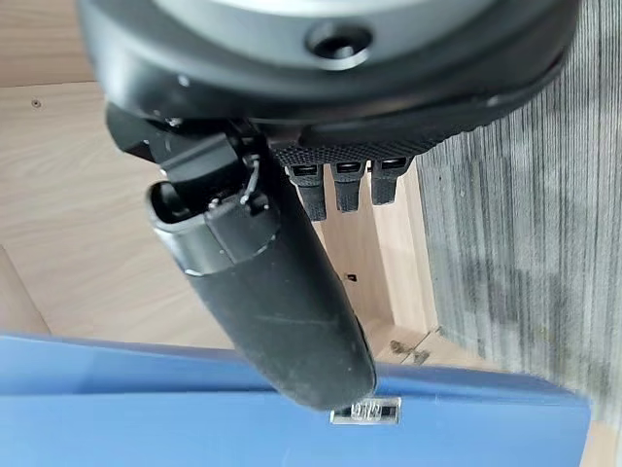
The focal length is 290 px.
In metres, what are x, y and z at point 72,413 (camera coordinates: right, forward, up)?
(-0.095, 0.117, -0.069)

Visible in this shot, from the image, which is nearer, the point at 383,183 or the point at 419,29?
the point at 419,29

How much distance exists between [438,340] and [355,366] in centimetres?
79.9

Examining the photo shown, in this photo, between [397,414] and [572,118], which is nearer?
[397,414]

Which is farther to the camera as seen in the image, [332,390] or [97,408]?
[97,408]

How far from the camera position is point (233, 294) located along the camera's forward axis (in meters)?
0.07

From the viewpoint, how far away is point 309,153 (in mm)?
82

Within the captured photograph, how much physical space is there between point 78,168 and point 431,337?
875mm

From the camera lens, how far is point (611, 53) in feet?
1.35

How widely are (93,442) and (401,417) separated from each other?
0.450 ft

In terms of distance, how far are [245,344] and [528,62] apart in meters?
0.08

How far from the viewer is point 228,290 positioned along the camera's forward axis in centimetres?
6.5

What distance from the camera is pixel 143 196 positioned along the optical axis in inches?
23.81

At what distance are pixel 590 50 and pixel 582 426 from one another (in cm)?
53.0

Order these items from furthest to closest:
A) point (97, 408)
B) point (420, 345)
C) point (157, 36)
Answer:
point (420, 345)
point (97, 408)
point (157, 36)

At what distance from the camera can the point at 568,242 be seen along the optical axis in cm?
53.8

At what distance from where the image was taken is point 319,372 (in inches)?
3.21

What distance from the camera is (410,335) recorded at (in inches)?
31.93

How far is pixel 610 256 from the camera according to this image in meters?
0.50

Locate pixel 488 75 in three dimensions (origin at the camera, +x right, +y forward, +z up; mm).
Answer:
(30, 49, 28)

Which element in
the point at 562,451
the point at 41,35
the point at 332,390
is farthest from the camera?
the point at 41,35

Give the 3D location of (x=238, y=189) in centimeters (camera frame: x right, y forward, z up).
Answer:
(-1.5, 6.1, 1.1)

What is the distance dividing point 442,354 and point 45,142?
93.4 cm
